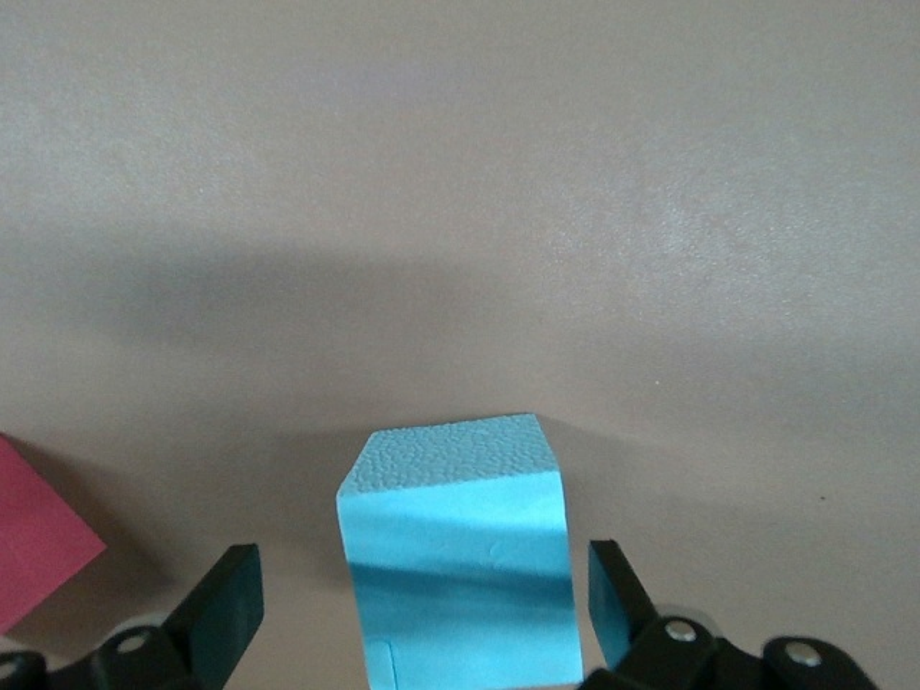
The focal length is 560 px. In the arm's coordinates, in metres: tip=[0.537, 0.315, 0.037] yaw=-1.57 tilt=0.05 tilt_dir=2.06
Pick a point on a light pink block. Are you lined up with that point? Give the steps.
Light pink block: pixel (46, 542)
Spot straight below the gripper: (426, 549)
Error right in the picture ≈ -0.137 m
Error up in the picture ≈ -0.010 m
Picture right, in the arm's axes = (cos(yaw), sin(yaw)) = (cos(-1.57), sin(-1.57)) = (0.001, -1.000)
Picture up, in the arm's axes = (-sin(yaw), cos(yaw)) = (1.000, 0.001)
Move = error right · picture right + error up · picture up = -0.137 · (0.001, -1.000) + (-0.010) · (1.000, 0.001) = (-0.010, 0.137) m
Target = tip + move = (0.537, 0.315) + (-0.010, 0.137) = (0.527, 0.452) m
Distance to move = √((-0.010)² + 0.137²) = 0.137 m
Lined up (within 0.02 m)? 0.137 ≥ 0.02, so no
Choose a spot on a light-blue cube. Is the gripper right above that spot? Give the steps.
Light-blue cube: pixel (452, 509)
Spot straight below the gripper: (426, 549)
Error right in the picture ≈ 0.008 m
Error up in the picture ≈ 0.021 m
Picture right, in the arm's axes = (cos(yaw), sin(yaw)) = (cos(-1.57), sin(-1.57)) = (0.001, -1.000)
Picture up, in the arm's axes = (-sin(yaw), cos(yaw)) = (1.000, 0.001)
Move = error right · picture right + error up · picture up = 0.008 · (0.001, -1.000) + 0.021 · (1.000, 0.001) = (0.021, -0.008) m
Target = tip + move = (0.537, 0.315) + (0.021, -0.008) = (0.558, 0.307) m
Distance to move = √(0.021² + (-0.008)²) = 0.022 m
Lined up (within 0.02 m)? 0.022 ≥ 0.02, so no
